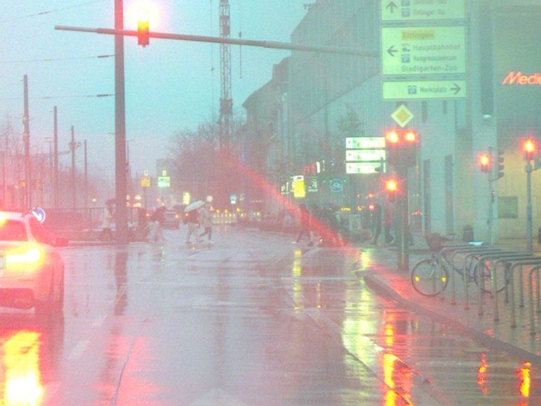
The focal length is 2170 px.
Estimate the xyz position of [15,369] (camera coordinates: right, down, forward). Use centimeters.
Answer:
(-340, 221, 2897)

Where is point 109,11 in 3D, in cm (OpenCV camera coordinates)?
(-377, -444, 5092)

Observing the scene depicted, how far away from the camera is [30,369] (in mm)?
28931

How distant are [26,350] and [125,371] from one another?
1.35m

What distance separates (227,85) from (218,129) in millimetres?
1071

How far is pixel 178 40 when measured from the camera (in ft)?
168

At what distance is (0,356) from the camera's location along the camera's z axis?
29.0 metres

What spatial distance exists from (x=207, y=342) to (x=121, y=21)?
776cm

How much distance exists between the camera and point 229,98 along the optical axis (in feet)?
168

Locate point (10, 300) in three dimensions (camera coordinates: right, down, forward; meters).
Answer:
(-3.46, 1.29, 28.93)

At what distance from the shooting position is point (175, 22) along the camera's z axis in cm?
5123

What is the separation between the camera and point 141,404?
29063mm

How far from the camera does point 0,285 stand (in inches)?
1138

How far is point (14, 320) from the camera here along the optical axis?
29.0m

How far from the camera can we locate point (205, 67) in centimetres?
5123

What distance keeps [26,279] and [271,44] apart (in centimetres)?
2305

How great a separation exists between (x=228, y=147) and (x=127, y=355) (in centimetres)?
2246
